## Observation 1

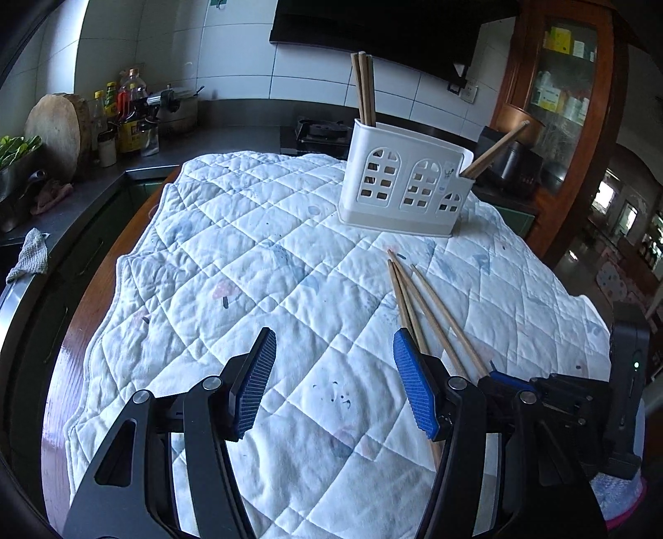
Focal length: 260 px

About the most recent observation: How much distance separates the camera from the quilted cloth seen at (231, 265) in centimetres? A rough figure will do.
The distance between the lens and the quilted cloth seen at (231, 265) is 26 cm.
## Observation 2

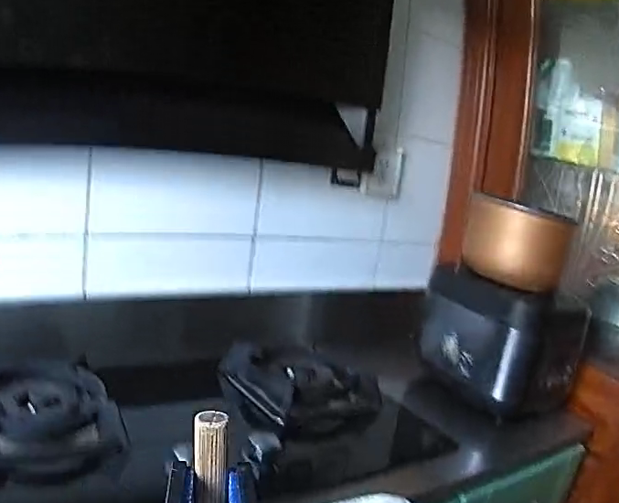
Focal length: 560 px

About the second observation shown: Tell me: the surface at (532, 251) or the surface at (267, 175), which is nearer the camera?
Of the two, the surface at (532, 251) and the surface at (267, 175), the one nearest the camera is the surface at (532, 251).
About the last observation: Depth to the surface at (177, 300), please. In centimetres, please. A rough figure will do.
Seen from the camera, the surface at (177, 300) lies at a depth of 102 cm.
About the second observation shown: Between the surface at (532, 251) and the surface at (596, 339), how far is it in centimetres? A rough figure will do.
The surface at (532, 251) lies at a distance from the surface at (596, 339) of about 33 cm.
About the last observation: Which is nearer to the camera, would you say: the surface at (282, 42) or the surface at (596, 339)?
For the surface at (282, 42) versus the surface at (596, 339), closer to the camera is the surface at (282, 42).
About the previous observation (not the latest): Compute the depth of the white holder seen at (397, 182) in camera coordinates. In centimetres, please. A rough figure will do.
The distance from the camera to the white holder seen at (397, 182) comes out to 32 cm.
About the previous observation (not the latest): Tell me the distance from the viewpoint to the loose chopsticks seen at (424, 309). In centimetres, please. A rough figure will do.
In camera coordinates, the loose chopsticks seen at (424, 309) have a depth of 26 cm.
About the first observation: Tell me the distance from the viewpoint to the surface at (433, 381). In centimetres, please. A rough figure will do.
The distance from the camera to the surface at (433, 381) comes out to 8 cm.
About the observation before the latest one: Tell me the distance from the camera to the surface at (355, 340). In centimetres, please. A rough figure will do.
The distance from the camera to the surface at (355, 340) comes out to 22 cm.
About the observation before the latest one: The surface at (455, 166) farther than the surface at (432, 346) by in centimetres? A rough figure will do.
The extra depth of the surface at (455, 166) over the surface at (432, 346) is 8 cm.
